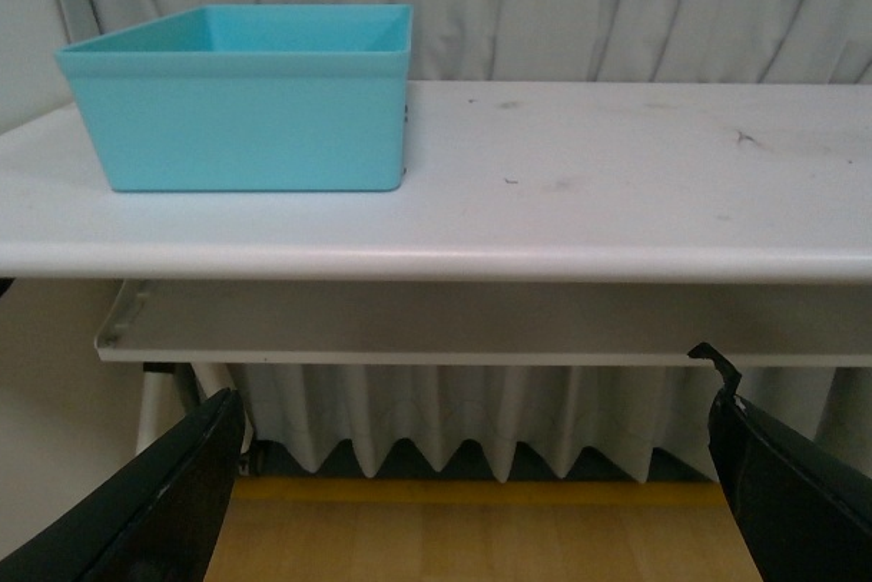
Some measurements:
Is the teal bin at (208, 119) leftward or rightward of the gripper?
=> Left!
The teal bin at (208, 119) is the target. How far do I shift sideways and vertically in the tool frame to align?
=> Left by 163 millimeters; down by 46 millimeters.
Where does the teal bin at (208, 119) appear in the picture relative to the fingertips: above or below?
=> Above.
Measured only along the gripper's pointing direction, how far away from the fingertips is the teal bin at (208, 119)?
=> Approximately 351 millimeters.
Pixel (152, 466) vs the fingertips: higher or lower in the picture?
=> Lower.
